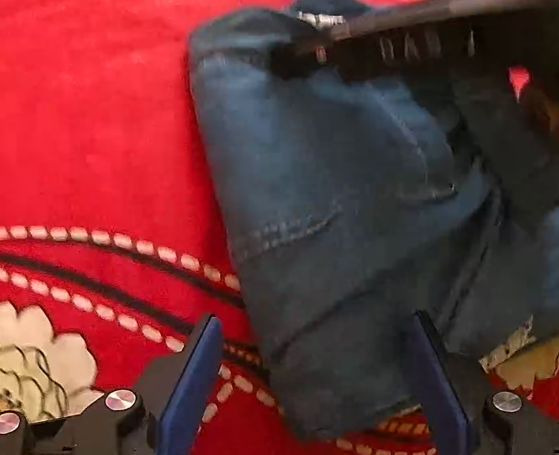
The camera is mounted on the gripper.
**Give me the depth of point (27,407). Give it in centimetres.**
11.0 centimetres

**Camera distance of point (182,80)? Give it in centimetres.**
19.0 centimetres

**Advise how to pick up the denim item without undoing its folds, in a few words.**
Grip all layers together, lift slowly.

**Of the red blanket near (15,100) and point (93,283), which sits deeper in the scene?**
the red blanket near (15,100)

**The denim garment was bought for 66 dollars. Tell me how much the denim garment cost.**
The denim garment cost 66 dollars.

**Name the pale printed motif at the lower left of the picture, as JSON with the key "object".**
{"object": "flower"}

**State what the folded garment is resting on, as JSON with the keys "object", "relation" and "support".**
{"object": "folded garment", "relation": "on", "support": "red patterned fabric"}

